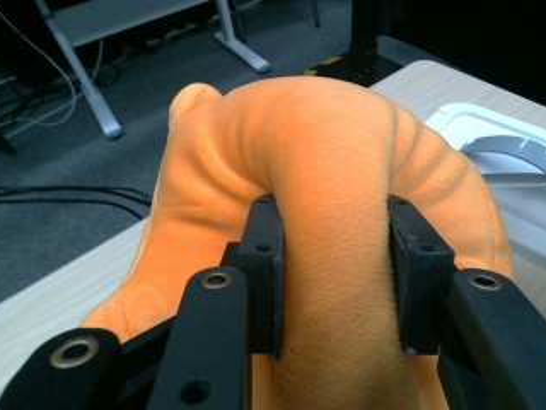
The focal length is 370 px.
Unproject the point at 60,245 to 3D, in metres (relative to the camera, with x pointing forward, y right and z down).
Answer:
(1.274, -0.704, 0.133)

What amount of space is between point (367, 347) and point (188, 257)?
0.226 ft

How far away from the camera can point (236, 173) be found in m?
0.123

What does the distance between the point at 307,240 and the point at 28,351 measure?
349mm

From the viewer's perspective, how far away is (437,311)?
0.244ft

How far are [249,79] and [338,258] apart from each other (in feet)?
5.972

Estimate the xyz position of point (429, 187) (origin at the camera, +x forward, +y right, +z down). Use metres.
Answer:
(0.111, 0.048, -0.006)

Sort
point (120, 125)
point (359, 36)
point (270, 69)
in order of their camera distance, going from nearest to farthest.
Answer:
point (359, 36), point (120, 125), point (270, 69)

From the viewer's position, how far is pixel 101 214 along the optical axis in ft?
4.392

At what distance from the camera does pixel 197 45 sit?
6.889 feet

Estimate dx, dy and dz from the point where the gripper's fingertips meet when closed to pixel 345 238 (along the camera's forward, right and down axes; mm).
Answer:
(-28, 0, 0)

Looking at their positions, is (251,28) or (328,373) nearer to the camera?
(328,373)

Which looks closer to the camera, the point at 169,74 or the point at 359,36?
the point at 359,36

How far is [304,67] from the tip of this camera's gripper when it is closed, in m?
1.832

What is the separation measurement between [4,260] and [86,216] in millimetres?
276

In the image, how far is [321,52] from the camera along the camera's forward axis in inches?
74.21

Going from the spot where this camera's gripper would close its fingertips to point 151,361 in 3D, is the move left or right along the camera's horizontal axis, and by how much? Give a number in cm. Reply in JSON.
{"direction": "left", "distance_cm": 3.9}

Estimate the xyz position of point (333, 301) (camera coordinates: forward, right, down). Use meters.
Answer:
(0.082, 0.014, 0.021)

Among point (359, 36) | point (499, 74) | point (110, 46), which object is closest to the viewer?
point (499, 74)

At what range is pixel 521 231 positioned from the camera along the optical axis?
1.110ft

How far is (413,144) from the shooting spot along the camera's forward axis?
11.4 centimetres

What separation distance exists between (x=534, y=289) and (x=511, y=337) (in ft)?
1.030

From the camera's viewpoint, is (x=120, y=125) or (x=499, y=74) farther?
(x=120, y=125)

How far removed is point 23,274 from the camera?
1.214 metres

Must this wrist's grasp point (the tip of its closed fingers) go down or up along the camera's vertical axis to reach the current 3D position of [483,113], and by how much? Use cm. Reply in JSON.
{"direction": "up", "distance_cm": 12.3}

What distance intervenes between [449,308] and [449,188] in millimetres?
52

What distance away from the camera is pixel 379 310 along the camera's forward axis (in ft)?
0.267
